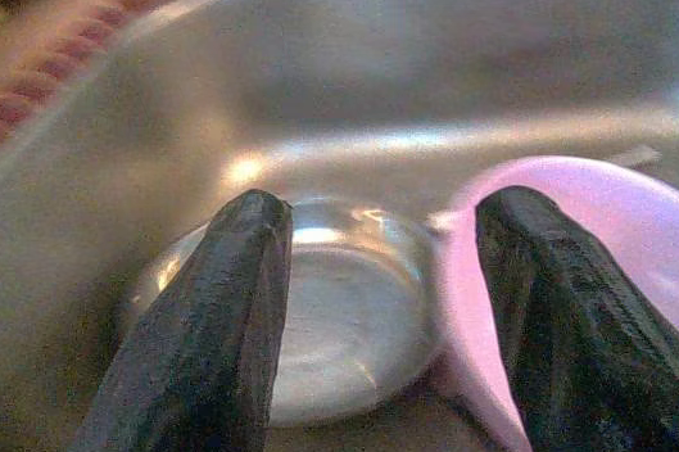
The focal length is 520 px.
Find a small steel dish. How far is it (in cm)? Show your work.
Location: (344, 321)
Edges: (350, 414), (373, 207)
Span in pixels = sqrt((373 - 350)^2 + (414 - 207)^2) = 208 px
Physical span ≈ 11.2 cm
Distance from the camera = focal length * physical span / span in pixels = 520 * 11.2 / 208 = 28.0 cm
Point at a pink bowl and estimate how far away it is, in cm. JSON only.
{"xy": [666, 254], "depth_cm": 22.7}
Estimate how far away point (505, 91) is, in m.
0.34
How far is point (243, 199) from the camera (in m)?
0.09
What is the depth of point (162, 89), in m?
0.32
